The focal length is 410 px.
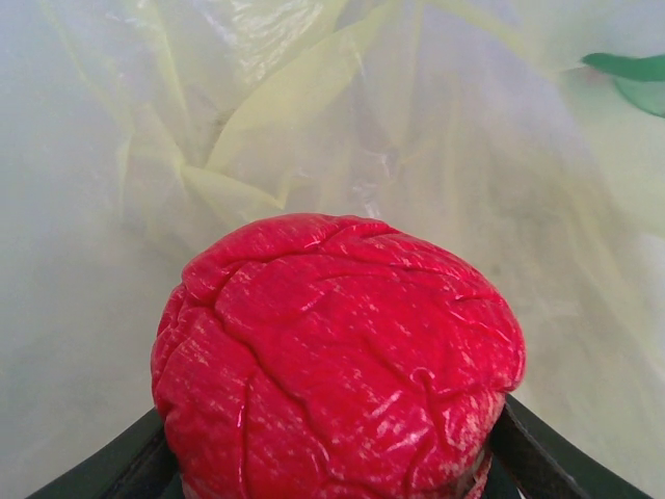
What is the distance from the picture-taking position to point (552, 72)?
0.952 feet

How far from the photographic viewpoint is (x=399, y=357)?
65mm

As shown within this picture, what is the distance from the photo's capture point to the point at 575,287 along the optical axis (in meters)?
0.218

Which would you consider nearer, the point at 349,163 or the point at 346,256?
the point at 346,256

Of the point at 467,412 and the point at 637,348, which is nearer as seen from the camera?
the point at 467,412

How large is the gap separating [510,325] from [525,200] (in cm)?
18.2

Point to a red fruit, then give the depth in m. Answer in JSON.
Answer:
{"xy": [339, 353], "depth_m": 0.065}

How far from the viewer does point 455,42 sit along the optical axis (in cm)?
27.9

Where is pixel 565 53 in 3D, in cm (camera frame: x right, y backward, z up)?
(17.6, -30.3, 14.9)

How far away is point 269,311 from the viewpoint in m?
0.070

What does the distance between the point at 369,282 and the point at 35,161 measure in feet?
0.575

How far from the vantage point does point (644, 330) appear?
0.718ft

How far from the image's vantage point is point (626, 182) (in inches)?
10.35

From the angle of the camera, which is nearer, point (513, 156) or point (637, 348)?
point (637, 348)

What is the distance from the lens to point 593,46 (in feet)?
1.039

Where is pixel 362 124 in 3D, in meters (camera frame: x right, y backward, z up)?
(0.017, -0.228, 0.071)

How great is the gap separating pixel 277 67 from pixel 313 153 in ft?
0.197

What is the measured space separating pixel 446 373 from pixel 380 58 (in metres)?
0.235
